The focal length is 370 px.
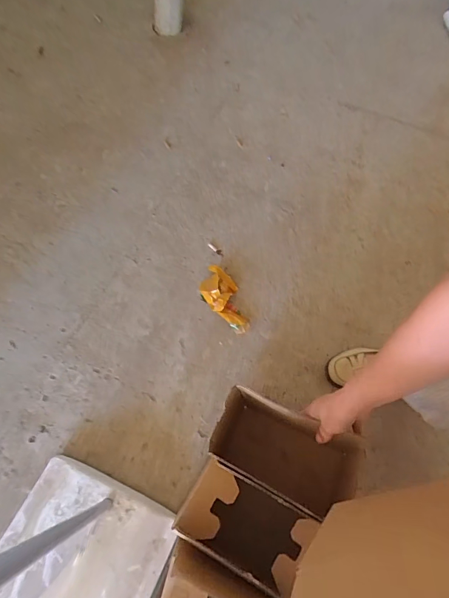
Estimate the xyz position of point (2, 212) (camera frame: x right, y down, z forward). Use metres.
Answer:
(-0.650, -0.253, 1.079)

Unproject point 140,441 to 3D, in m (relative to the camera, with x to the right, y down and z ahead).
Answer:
(-0.182, 0.310, 0.799)

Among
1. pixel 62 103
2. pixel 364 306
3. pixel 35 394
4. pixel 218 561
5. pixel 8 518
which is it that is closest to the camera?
pixel 218 561

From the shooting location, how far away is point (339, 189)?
3.896 ft

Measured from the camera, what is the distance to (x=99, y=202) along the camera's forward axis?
111.8 cm

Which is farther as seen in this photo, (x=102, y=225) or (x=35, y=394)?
(x=102, y=225)

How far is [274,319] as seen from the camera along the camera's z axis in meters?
0.962

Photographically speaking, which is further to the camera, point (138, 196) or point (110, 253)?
point (138, 196)

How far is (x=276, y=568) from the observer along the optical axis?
0.574m

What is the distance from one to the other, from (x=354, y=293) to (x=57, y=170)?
0.983 metres

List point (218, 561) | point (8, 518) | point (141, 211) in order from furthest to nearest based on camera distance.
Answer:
1. point (141, 211)
2. point (8, 518)
3. point (218, 561)

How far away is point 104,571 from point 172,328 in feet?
1.646

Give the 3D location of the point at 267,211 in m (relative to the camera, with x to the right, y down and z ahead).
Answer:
(0.134, -0.270, 1.134)

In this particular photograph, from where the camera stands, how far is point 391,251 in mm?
1115

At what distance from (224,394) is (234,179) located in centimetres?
70.7

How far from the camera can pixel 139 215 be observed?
1.117 meters

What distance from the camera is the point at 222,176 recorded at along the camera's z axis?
120.2cm

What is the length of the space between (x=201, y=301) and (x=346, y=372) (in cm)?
40.0

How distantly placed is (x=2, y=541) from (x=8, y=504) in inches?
2.70

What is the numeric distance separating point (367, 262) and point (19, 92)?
1.396 metres

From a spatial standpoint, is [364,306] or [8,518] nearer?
[8,518]

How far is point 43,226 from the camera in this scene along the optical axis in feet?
3.474

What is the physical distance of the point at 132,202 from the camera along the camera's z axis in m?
1.135
